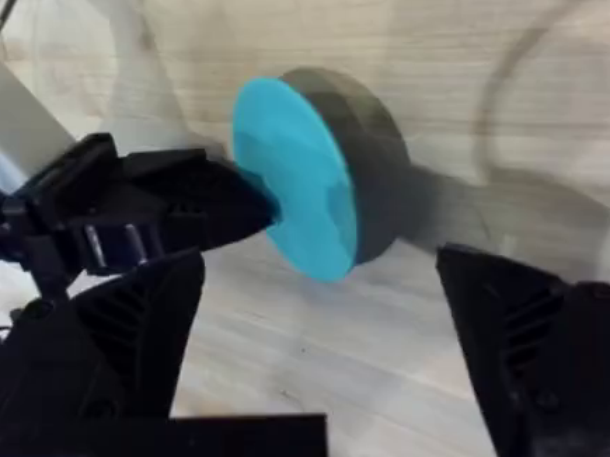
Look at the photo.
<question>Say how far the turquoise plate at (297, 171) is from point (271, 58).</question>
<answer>0.069 meters</answer>
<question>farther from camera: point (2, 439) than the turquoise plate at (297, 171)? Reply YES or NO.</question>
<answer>NO</answer>
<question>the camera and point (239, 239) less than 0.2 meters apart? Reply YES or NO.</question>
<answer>NO</answer>
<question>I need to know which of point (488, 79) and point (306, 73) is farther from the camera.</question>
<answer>point (306, 73)</answer>
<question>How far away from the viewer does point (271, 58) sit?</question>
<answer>0.285 meters</answer>
